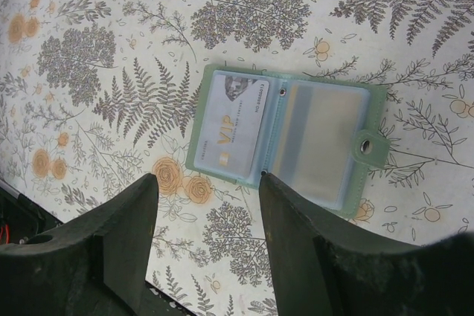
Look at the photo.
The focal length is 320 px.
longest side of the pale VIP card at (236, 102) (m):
0.088
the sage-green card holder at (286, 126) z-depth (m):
0.269
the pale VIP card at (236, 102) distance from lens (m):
0.290
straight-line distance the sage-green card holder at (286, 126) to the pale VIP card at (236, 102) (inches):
2.0
